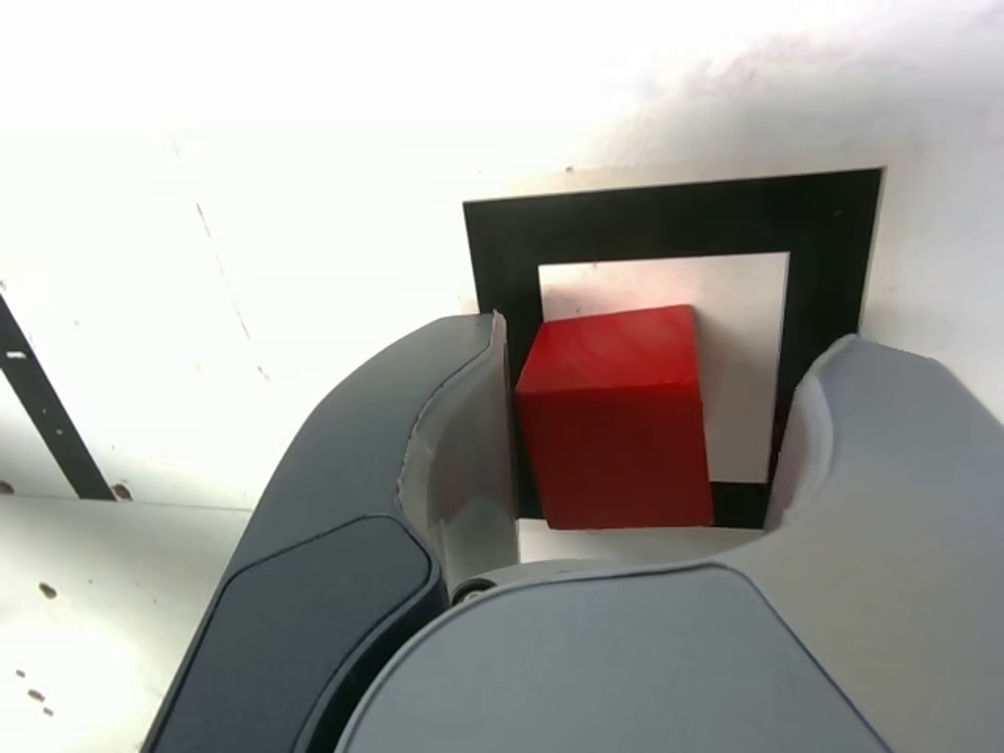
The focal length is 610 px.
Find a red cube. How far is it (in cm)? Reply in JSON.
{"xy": [607, 391], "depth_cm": 12.5}
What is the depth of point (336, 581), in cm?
6.8
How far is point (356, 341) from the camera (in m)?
0.187
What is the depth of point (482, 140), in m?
0.150
